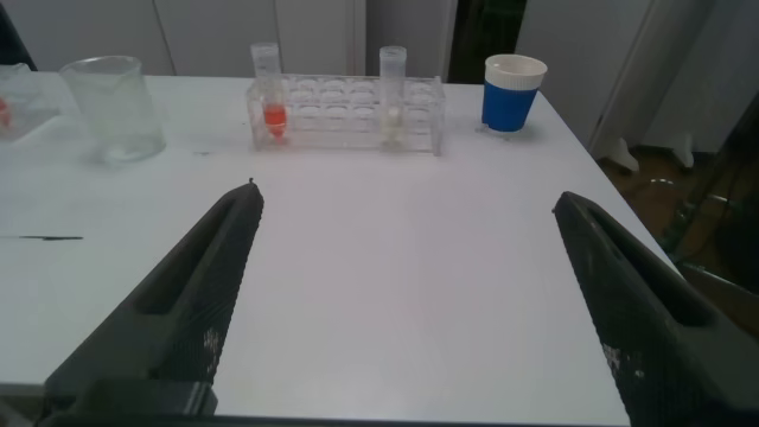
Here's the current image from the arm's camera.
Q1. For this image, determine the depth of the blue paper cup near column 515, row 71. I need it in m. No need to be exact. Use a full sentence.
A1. From the viewpoint of this photo, the blue paper cup near column 515, row 71 is 0.52 meters away.

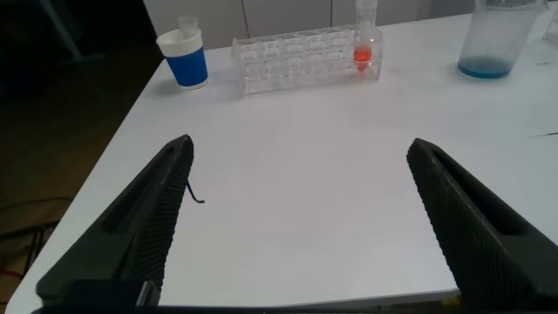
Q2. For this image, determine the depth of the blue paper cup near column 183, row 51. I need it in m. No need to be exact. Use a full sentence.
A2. From the viewpoint of this photo, the blue paper cup near column 183, row 51 is 0.47 meters away.

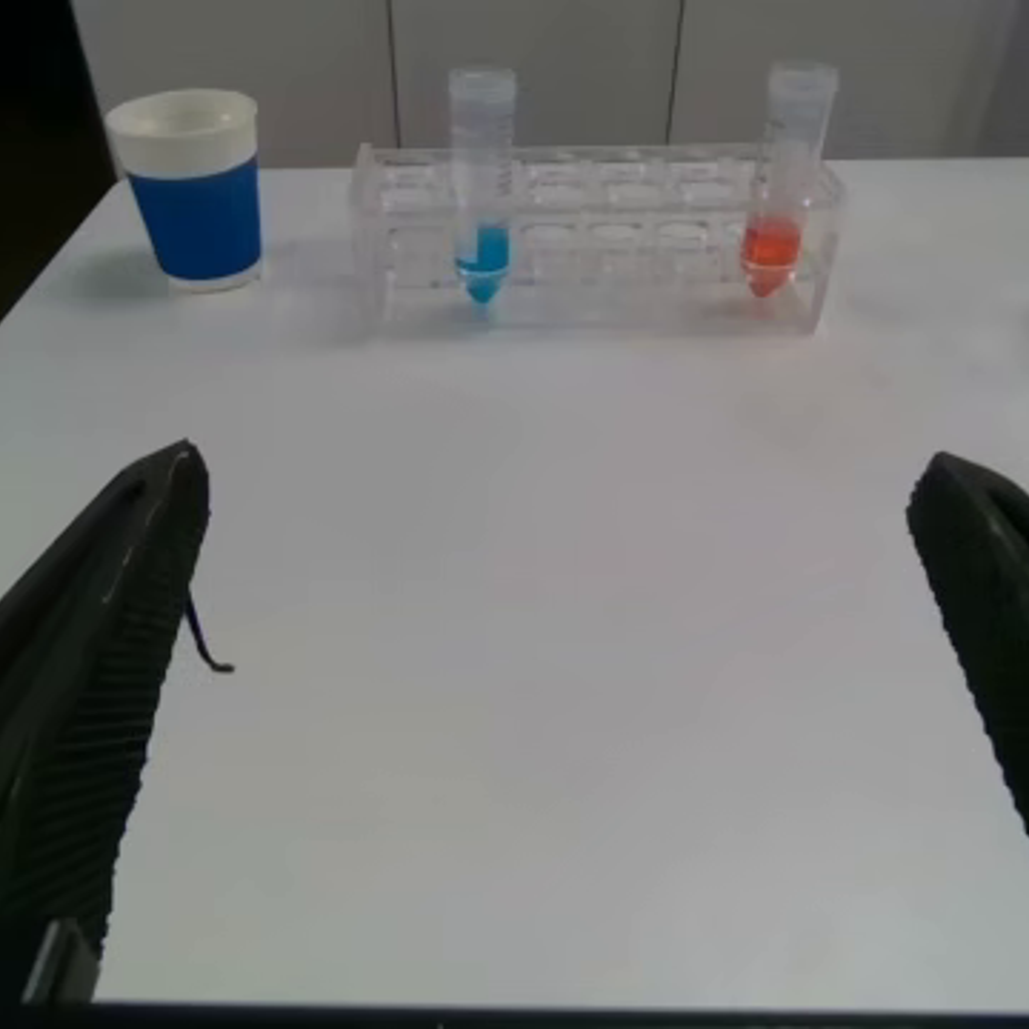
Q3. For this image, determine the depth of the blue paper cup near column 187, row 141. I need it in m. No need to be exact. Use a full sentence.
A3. From the viewpoint of this photo, the blue paper cup near column 187, row 141 is 0.46 meters away.

